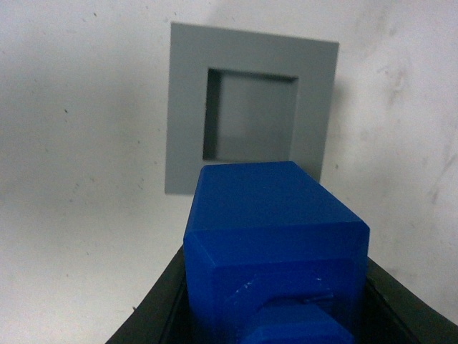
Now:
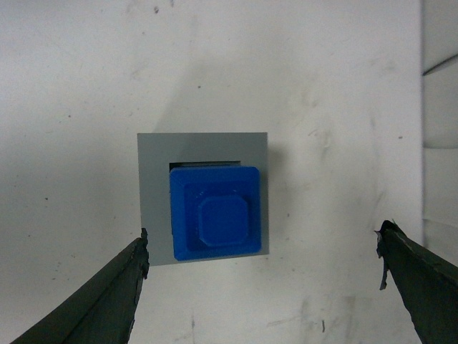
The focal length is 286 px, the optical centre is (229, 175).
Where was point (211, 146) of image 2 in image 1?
[263, 53]
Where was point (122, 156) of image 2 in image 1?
[152, 71]
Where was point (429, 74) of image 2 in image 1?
out of view
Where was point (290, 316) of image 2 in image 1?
hidden
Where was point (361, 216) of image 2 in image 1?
[423, 179]
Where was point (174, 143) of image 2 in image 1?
[217, 43]
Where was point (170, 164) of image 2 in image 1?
[209, 71]
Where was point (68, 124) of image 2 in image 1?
[93, 24]
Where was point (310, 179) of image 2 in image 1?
[371, 127]
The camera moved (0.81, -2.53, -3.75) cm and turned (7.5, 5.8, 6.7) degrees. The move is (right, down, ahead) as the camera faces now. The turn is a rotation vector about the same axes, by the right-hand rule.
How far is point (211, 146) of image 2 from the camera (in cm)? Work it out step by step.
Match in image 1: (263, 53)
Lens distortion: small
With the camera's turn undone = (263, 53) rotated by (-7.5, -5.8, -6.7) degrees = (221, 94)
Shift in y = 94 - 146 = -52 px
Pixels from centre = 94 - 175 = -81 px
Depth = (focal length · move down - pixels from centre · move ahead) / shift = (286 · (-2.53) - (-81) · (-3.75)) / (-52) = (-723.58 - 303.75) / (-52) = -1027.33 / (-52) = 19.8 cm
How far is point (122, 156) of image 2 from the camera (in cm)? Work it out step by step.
Match in image 1: (152, 71)
Lens distortion: small
With the camera's turn undone = (152, 71) rotated by (-7.5, -5.8, -6.7) degrees = (114, 120)
Shift in y = 120 - 156 = -36 px
Pixels from centre = 120 - 175 = -55 px
Depth = (focal length · move down - pixels from centre · move ahead) / shift = (286 · (-2.53) - (-55) · (-3.75)) / (-36) = (-723.58 - 206.25) / (-36) = -929.83 / (-36) = 25.8 cm
